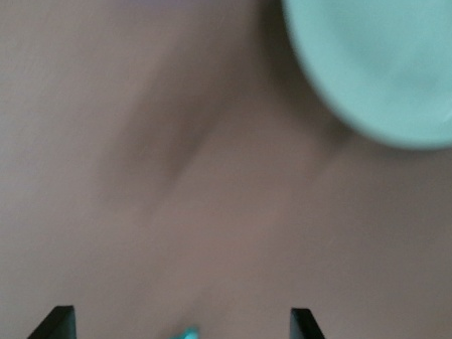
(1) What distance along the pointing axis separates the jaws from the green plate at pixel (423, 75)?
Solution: ~77 mm
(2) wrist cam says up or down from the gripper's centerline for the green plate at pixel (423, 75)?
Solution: Up
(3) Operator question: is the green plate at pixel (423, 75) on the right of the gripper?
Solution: Yes
